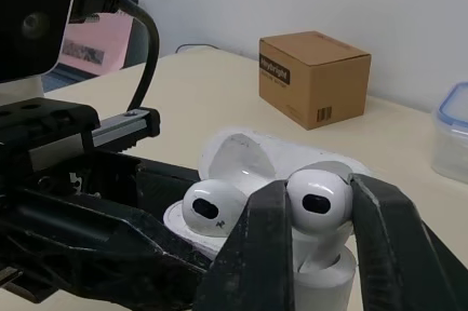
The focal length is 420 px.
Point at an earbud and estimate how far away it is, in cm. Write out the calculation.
Position in the image: (212, 204)
Opposite edges: (199, 232), (224, 181)
Apparent size = sqrt((224 - 199)**2 + (232 - 181)**2) = 57 px
Physical size ~ 1.4 cm
Distance from the camera = focal length * physical size / apparent size = 420 * 1.4 / 57 = 10.3 cm
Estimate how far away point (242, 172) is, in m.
0.11
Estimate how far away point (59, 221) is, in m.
0.11
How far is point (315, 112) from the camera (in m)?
0.56
